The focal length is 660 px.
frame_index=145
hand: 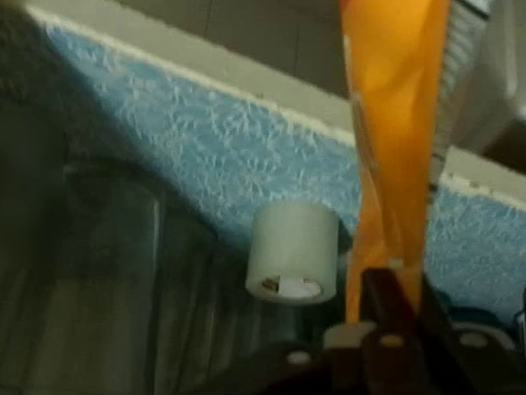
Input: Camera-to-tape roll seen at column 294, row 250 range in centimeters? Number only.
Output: 40.1
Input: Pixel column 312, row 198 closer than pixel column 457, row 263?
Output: Yep.
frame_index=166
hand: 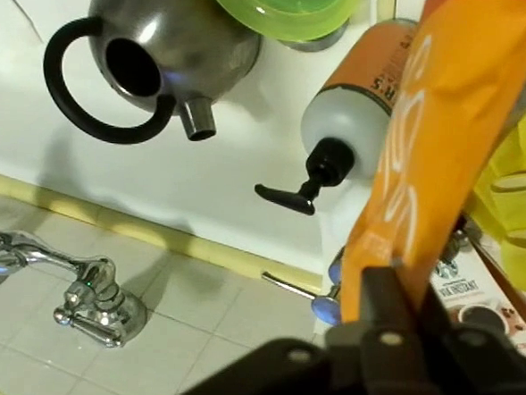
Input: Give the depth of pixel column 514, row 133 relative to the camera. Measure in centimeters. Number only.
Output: 47.2
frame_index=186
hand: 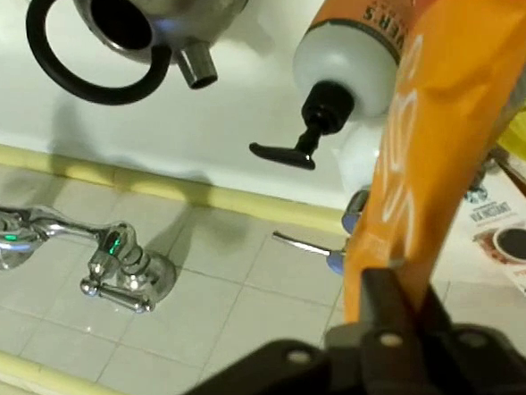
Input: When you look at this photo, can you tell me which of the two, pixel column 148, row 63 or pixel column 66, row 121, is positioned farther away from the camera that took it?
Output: pixel column 66, row 121
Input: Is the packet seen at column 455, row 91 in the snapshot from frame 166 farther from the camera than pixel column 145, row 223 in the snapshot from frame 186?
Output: Nope.
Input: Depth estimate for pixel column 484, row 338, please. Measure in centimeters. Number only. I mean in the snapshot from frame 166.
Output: 12.6
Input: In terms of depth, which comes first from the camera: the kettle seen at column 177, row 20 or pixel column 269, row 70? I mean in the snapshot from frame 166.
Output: kettle seen at column 177, row 20
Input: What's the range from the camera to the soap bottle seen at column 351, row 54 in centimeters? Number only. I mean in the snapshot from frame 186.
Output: 38.6
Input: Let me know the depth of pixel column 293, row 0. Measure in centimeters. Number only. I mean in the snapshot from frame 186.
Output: 74.9
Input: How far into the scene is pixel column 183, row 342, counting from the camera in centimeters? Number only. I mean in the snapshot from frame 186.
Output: 71.0
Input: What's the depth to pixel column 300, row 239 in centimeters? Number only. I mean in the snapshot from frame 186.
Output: 76.3
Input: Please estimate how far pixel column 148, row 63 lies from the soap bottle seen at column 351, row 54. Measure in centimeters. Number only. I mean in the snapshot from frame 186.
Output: 41.2
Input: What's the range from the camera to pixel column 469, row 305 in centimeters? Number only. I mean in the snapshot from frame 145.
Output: 52.7
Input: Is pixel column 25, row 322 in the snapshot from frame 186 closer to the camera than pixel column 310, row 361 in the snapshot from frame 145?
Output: Nope.
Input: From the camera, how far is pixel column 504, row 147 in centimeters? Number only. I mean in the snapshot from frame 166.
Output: 47.7
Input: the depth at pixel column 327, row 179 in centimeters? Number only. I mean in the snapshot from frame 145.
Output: 37.2
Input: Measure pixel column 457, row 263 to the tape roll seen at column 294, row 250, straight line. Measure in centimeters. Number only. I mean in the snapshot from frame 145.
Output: 13.2
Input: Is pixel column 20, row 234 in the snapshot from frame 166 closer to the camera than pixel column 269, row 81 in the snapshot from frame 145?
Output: Nope.
